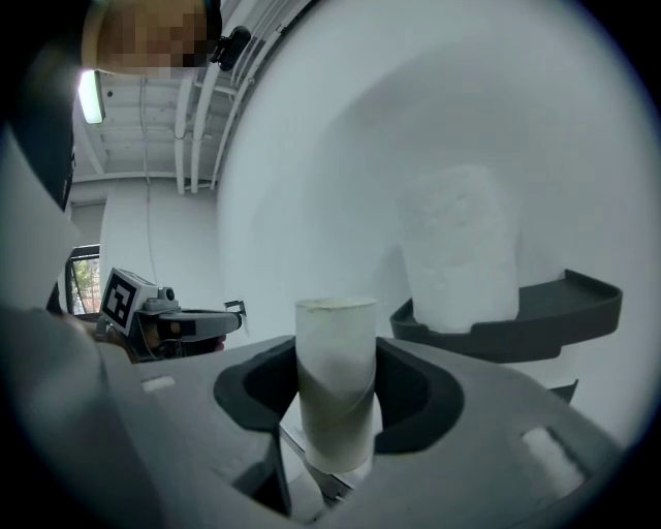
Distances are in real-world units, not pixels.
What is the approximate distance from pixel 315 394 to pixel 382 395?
0.044 meters

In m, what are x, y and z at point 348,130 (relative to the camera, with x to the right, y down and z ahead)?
(0.028, -0.217, 0.213)

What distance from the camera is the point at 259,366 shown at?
2.51 inches

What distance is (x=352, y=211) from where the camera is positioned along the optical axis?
227 mm

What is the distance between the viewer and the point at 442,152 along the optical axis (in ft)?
0.422

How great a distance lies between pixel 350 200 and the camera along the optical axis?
0.227 meters

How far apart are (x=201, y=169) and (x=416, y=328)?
7.910 feet

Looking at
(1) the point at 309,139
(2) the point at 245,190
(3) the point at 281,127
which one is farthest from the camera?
(2) the point at 245,190

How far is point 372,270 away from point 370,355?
135mm

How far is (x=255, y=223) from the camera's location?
0.543m

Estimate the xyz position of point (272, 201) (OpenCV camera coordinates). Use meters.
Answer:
(-0.175, -0.175, 0.426)

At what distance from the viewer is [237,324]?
19.5 cm

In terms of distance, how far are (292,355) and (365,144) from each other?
0.881ft

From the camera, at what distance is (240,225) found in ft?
2.384

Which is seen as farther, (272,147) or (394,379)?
(272,147)

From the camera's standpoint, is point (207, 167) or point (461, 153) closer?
point (461, 153)

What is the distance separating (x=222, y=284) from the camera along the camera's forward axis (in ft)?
4.806
